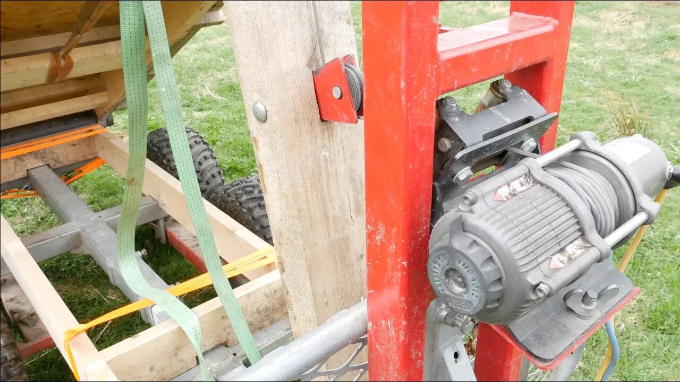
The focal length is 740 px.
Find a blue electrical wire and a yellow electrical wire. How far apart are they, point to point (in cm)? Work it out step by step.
Blue electrical wire: pixel (612, 343), depth ≈ 108.4 cm
Yellow electrical wire: pixel (623, 268), depth ≈ 101.4 cm
Gap in the image plane ≈ 11.8 cm
Depth gap = 108.4 - 101.4 = 7.0 cm
Straight-line distance = √(gap in the image plane² + depth gap²) = √(11.8² + 7.0²) = 13.7 cm
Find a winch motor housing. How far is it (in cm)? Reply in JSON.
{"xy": [541, 225], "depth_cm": 72.6}
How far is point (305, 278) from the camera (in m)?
0.99
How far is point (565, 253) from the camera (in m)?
0.73
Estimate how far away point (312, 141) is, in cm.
93.6
